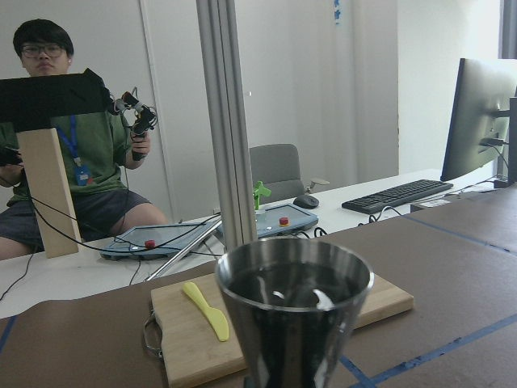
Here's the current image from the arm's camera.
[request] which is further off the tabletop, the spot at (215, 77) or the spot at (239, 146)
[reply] Of the spot at (215, 77) and the spot at (239, 146), the spot at (215, 77) is higher.
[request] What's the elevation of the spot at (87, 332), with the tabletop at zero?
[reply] The spot at (87, 332) is 0.0 in above the tabletop.
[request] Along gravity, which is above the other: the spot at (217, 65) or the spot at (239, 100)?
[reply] Of the spot at (217, 65) and the spot at (239, 100), the spot at (217, 65) is higher.
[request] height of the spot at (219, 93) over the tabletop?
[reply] Measured up from the tabletop, the spot at (219, 93) is at 12.5 in.
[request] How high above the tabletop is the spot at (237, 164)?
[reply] Relative to the tabletop, the height of the spot at (237, 164) is 7.5 in.
